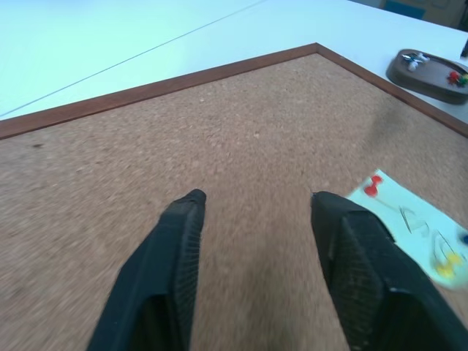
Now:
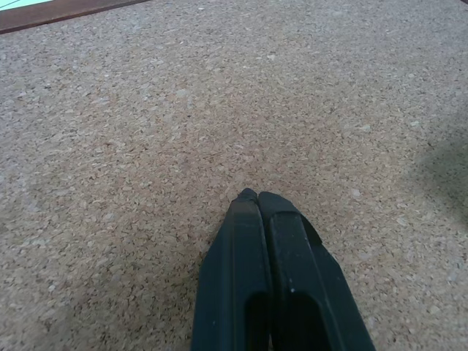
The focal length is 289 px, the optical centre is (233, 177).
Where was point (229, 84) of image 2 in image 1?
[229, 156]
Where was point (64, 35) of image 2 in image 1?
[104, 123]
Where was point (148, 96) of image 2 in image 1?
[173, 167]
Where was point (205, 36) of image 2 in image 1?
[207, 121]
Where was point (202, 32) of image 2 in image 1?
[205, 118]
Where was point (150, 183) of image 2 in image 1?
hidden
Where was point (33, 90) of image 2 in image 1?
[87, 164]
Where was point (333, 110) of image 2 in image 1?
[303, 172]
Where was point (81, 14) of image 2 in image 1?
[114, 106]
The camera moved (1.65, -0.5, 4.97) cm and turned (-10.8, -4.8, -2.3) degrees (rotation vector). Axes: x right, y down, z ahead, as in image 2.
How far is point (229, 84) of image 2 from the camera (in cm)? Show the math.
In image 1: (229, 156)
Lens distortion: small
With the camera's turn undone = (229, 156) rotated by (10.8, 4.8, 2.3) degrees = (256, 100)
Parallax in x = 256 - 229 = 27 px
Pixels from centre = 256 - 233 = 23 px
Depth = (focal length * move right - pixels from centre * move ahead) / parallax = (289 * 1.65 - 23 * 4.97) / 27 = (476.85 - 114.31) / 27 = 362.54 / 27 = 13.4 cm
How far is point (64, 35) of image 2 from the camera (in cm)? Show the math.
In image 1: (104, 123)
Lens distortion: small
With the camera's turn undone = (104, 123) rotated by (10.8, 4.8, 2.3) degrees = (129, 62)
Parallax in x = 129 - 64 = 65 px
Pixels from centre = 129 - 233 = -104 px
Depth = (focal length * move right - pixels from centre * move ahead) / parallax = (289 * 1.65 - (-104) * 4.97) / 65 = (476.85 - (-516.88)) / 65 = 993.73 / 65 = 15.3 cm
